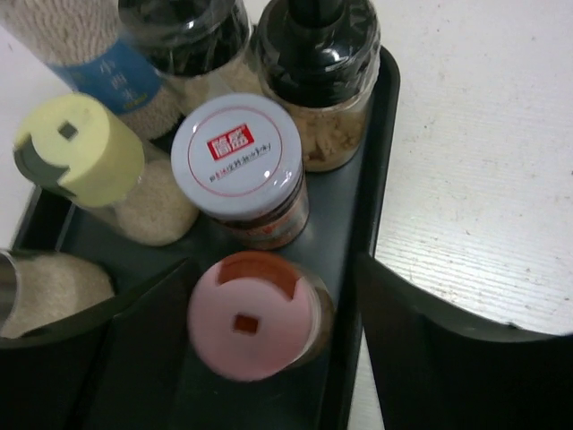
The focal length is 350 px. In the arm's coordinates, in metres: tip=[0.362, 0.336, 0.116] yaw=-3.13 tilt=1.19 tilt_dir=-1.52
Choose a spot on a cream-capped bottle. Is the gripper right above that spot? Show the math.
Cream-capped bottle: at (79, 150)
Going straight down, the gripper lands at: (276, 263)
Offset right in the image: about -0.085 m
Offset up in the image: about 0.050 m
Image right, in the arm's axes = (cos(yaw), sin(yaw)) = (cos(-3.13), sin(-3.13)) = (-1.000, -0.012)
Image up, in the arm's axes = (-sin(yaw), cos(yaw)) = (0.012, -1.000)
Move = offset right * image right + offset up * image up = -0.085 * (-1.000, -0.012) + 0.050 * (0.012, -1.000) = (0.086, -0.049) m
Target = tip + move = (0.362, 0.336) + (0.086, -0.049) = (0.448, 0.287) m
Distance to move = sqrt(0.086^2 + (-0.049)^2) = 0.099 m
Lined up (within 0.02 m)? 0.099 >= 0.02, so no
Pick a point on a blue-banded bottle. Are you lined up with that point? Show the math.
Blue-banded bottle: at (89, 54)
Going straight down, the gripper lands at: (276, 263)
Offset right in the image: about -0.099 m
Offset up in the image: about 0.115 m
Image right, in the arm's axes = (cos(yaw), sin(yaw)) = (cos(-3.13), sin(-3.13)) = (-1.000, -0.012)
Image up, in the arm's axes = (-sin(yaw), cos(yaw)) = (0.012, -1.000)
Move = offset right * image right + offset up * image up = -0.099 * (-1.000, -0.012) + 0.115 * (0.012, -1.000) = (0.100, -0.114) m
Target = tip + move = (0.362, 0.336) + (0.100, -0.114) = (0.462, 0.222) m
Distance to move = sqrt(0.100^2 + (-0.114)^2) = 0.152 m
Lined up (within 0.02 m)? 0.152 >= 0.02, so no
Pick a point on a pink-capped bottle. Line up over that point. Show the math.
Pink-capped bottle: at (253, 315)
Going straight down, the gripper lands at: (276, 263)
Offset right in the image: about -0.006 m
Offset up in the image: about -0.022 m
Image right, in the arm's axes = (cos(yaw), sin(yaw)) = (cos(-3.13), sin(-3.13)) = (-1.000, -0.012)
Image up, in the arm's axes = (-sin(yaw), cos(yaw)) = (0.012, -1.000)
Move = offset right * image right + offset up * image up = -0.006 * (-1.000, -0.012) + (-0.022) * (0.012, -1.000) = (0.006, 0.022) m
Target = tip + move = (0.362, 0.336) + (0.006, 0.022) = (0.368, 0.358) m
Distance to move = sqrt(0.006^2 + 0.022^2) = 0.023 m
Lined up before the move (within 0.02 m)? 0.023 >= 0.02, so no
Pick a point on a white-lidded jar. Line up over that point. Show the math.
White-lidded jar: at (237, 166)
Going straight down, the gripper lands at: (276, 263)
Offset right in the image: about -0.017 m
Offset up in the image: about 0.043 m
Image right, in the arm's axes = (cos(yaw), sin(yaw)) = (cos(-3.13), sin(-3.13)) = (-1.000, -0.012)
Image up, in the arm's axes = (-sin(yaw), cos(yaw)) = (0.012, -1.000)
Move = offset right * image right + offset up * image up = -0.017 * (-1.000, -0.012) + 0.043 * (0.012, -1.000) = (0.018, -0.043) m
Target = tip + move = (0.362, 0.336) + (0.018, -0.043) = (0.380, 0.293) m
Distance to move = sqrt(0.018^2 + (-0.043)^2) = 0.047 m
Lined up before the move (within 0.02 m)? 0.047 >= 0.02, so no
